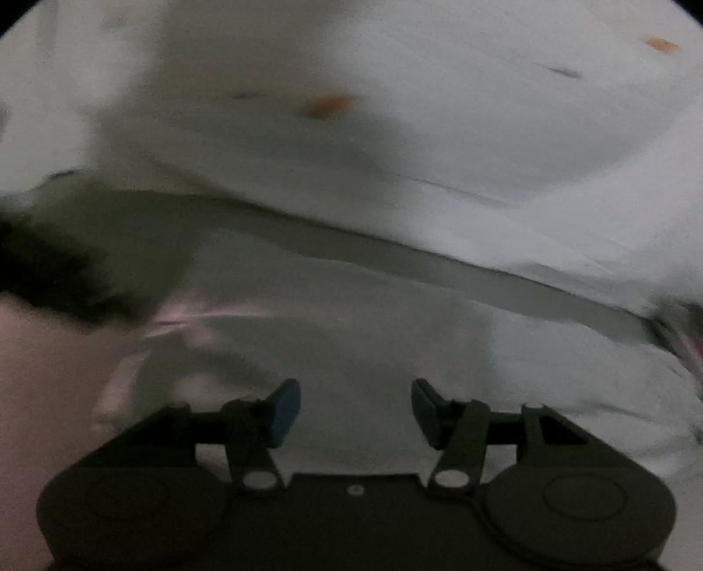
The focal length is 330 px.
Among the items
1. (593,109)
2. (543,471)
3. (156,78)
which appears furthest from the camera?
(156,78)

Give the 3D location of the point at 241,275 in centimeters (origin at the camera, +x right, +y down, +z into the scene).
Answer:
(-12.0, -3.0, 32.2)

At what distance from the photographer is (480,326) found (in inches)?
12.81

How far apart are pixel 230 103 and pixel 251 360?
1.143 ft

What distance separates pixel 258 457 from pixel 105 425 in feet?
0.67

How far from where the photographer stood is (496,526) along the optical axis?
0.04 m

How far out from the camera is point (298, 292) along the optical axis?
319 mm

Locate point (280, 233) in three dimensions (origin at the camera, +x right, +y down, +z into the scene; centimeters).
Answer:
(-9.6, -8.8, 39.4)

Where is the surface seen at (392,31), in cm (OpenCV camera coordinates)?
(4.0, -31.5, 27.8)

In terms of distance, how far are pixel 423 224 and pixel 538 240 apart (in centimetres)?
16.7

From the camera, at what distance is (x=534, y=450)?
62 millimetres

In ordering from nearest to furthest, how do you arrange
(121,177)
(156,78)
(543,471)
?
1. (543,471)
2. (156,78)
3. (121,177)

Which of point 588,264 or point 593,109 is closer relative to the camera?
point 593,109

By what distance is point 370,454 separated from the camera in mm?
203

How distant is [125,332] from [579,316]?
52.8 centimetres

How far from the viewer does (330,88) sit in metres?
0.33

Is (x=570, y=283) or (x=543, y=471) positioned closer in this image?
(x=543, y=471)

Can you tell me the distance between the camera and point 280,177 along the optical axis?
1.367 ft

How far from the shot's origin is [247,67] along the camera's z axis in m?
0.33

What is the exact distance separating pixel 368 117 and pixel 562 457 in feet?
1.29

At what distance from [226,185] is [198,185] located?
51 millimetres

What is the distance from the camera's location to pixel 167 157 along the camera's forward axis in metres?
0.41

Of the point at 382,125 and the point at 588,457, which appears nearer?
the point at 588,457
